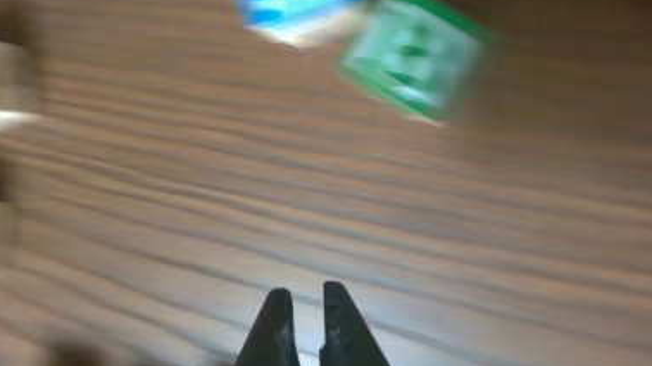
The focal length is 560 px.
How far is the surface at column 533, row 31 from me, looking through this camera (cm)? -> 17.9 cm.
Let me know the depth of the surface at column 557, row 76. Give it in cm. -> 17.9 cm.
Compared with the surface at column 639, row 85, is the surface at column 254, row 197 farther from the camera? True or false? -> True.
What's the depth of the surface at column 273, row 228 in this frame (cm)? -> 20.2 cm.
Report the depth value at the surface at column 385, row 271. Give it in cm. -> 19.4 cm.
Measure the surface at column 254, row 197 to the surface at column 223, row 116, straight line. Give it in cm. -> 3.2 cm.
